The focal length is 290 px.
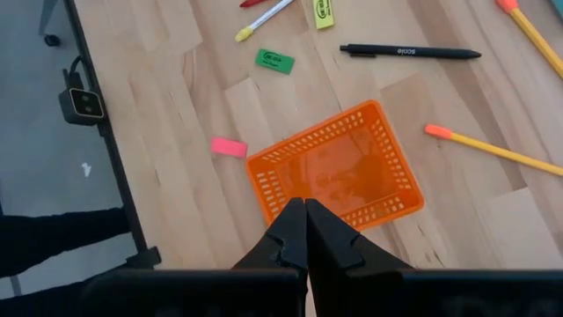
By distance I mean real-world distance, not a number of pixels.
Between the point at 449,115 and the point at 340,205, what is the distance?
15.3 cm

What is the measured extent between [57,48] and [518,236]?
217.4 cm

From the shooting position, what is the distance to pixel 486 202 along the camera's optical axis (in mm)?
292

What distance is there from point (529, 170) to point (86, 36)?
0.634 meters

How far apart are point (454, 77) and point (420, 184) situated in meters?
0.121

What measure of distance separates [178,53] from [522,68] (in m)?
0.416

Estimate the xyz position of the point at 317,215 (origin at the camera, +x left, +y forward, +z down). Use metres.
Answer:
(-0.012, 0.089, 0.017)

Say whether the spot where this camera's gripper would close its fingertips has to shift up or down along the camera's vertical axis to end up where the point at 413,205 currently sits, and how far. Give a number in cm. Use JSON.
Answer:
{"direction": "down", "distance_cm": 2.4}

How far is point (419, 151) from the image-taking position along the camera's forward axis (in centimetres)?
31.3

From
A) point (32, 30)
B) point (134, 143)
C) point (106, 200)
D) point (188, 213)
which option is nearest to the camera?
point (188, 213)

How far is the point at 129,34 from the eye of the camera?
43.7cm

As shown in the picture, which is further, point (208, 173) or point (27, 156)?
point (27, 156)

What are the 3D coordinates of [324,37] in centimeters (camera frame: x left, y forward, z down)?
(-5.6, 34.6, -15.0)

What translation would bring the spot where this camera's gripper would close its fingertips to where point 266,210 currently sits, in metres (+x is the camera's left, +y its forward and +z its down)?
(0.023, 0.197, 0.034)

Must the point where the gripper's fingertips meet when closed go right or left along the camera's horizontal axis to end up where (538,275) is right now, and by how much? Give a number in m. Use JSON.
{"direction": "right", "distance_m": 0.022}

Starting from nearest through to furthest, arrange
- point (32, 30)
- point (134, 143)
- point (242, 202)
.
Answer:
point (242, 202) < point (134, 143) < point (32, 30)

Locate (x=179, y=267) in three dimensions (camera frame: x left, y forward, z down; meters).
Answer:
(0.142, 0.407, 0.152)

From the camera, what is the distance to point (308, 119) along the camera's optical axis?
351 mm

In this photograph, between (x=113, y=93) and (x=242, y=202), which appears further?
(x=113, y=93)

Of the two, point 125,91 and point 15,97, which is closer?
point 125,91

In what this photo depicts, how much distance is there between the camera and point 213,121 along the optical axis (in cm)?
39.2

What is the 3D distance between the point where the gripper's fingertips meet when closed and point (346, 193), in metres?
0.238

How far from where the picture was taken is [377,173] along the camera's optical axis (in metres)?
0.324

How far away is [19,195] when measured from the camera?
1.739 m

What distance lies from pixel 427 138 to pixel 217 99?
10.47 inches

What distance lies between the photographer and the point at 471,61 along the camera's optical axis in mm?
298

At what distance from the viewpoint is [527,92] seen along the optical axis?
0.927 ft
